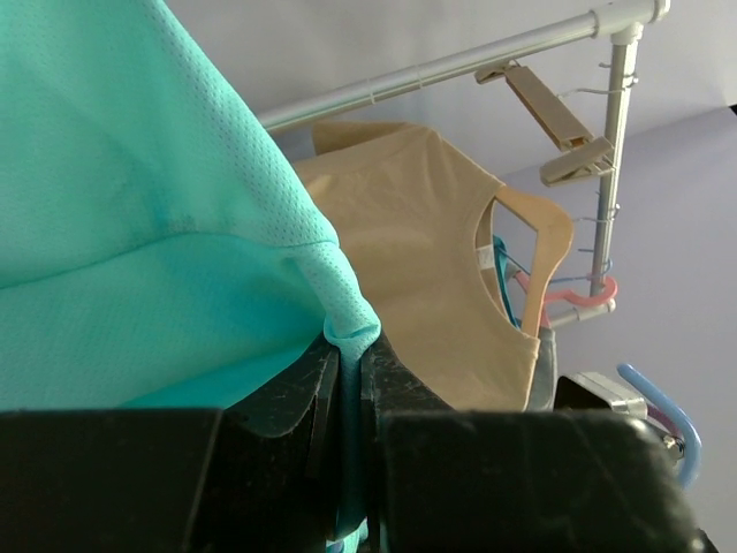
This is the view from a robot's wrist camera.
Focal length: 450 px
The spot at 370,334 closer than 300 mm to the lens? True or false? true
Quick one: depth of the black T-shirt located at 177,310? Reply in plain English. The camera can't see the black T-shirt from here.
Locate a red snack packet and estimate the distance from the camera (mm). I can't answer that: there isn't a red snack packet in the photo.
